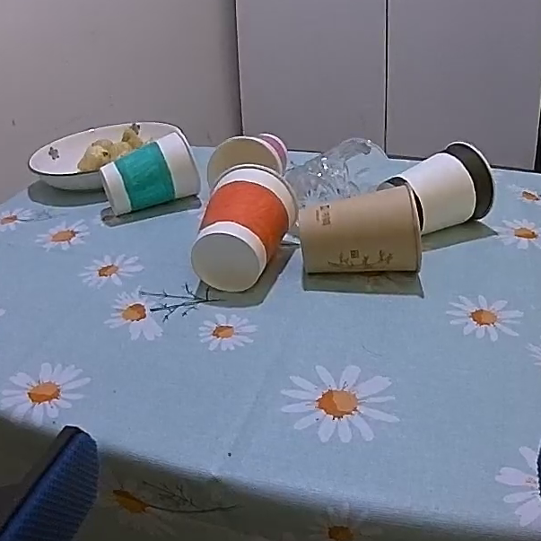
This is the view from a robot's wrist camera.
If a robot correctly reported which side of the teal-banded cup at (159, 173) the brown paper cup at (358, 234) is on, what did it report, left or right?
=> right
From the camera's viewpoint, would 'go right of the orange-banded cup at (248, 214)' be a good hint for finding the brown paper cup at (358, 234)?
=> yes
If the image were rotated 180 degrees in its own plane, which side of the teal-banded cup at (159, 173) would the orange-banded cup at (248, 214) be on, left or right?
=> left
